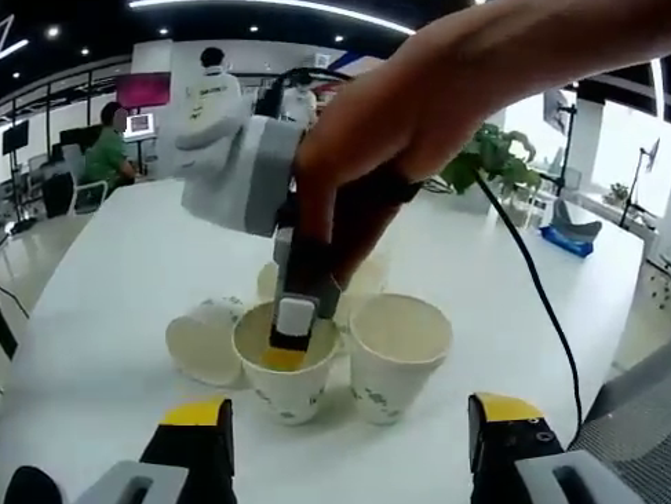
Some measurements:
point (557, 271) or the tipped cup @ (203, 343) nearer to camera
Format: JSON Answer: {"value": "tipped cup @ (203, 343)"}
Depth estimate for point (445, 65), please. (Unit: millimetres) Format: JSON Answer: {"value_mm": 104}
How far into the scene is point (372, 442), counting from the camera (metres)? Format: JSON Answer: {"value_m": 0.193}
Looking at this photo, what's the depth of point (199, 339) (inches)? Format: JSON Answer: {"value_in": 8.4}
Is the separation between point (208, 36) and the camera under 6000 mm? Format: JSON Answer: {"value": true}
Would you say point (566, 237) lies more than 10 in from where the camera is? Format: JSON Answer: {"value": true}
